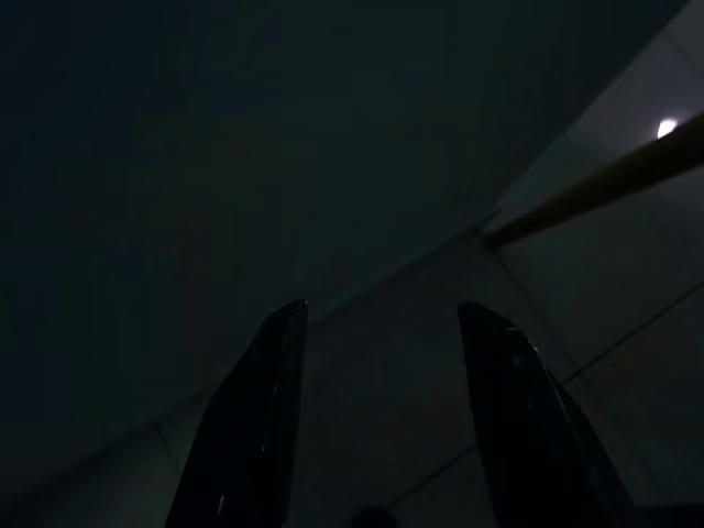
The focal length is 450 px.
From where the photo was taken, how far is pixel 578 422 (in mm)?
74

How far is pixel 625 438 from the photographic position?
653 mm

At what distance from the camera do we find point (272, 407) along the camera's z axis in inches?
2.96

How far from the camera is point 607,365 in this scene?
0.694 metres

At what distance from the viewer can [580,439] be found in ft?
0.232

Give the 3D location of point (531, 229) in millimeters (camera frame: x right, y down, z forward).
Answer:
(262, -50, 664)

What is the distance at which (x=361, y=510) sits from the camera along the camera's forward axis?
609 millimetres

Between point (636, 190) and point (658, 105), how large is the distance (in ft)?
1.782

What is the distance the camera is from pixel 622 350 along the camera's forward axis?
707 millimetres

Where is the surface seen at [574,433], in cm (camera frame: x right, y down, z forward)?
(3.5, 2.7, 7.1)

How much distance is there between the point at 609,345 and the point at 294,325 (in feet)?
2.448

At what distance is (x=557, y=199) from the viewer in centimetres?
59.2

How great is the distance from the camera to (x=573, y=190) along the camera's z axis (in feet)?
1.801

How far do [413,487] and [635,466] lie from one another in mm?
321

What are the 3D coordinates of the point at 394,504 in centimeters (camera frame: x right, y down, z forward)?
(5.4, 33.1, 61.4)
